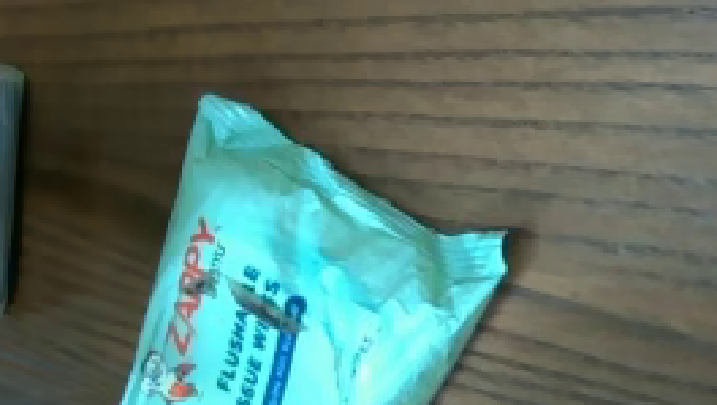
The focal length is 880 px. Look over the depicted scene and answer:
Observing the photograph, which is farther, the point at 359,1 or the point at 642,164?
the point at 359,1

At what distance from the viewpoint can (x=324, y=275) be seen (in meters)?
0.180

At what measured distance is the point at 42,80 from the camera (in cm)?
25.0

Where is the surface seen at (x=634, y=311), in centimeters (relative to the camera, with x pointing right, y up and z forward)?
(5.5, -2.2, 17.2)

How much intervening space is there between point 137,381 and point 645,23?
13.7 cm

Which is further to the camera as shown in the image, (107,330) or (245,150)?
(107,330)

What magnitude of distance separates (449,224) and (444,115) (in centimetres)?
2.3

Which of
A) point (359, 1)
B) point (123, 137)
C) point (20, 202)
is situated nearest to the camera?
point (359, 1)

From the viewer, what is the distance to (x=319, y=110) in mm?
206

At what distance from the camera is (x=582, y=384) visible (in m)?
0.178

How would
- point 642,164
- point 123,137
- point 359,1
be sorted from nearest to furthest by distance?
1. point 642,164
2. point 359,1
3. point 123,137

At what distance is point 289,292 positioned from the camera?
0.182m

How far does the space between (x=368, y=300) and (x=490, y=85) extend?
0.169 feet

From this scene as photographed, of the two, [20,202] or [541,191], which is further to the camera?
[20,202]

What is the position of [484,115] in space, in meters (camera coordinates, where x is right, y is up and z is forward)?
(0.027, 0.018, 0.186)

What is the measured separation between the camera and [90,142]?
24.3cm

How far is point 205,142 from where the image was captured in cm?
20.2

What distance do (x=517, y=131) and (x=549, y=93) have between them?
0.033 ft

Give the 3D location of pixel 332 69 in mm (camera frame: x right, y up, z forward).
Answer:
(-5, 29, 204)

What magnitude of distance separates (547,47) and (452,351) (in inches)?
2.52

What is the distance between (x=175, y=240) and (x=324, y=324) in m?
0.044

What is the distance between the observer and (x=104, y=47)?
238mm

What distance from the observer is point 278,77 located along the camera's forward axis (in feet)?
0.694
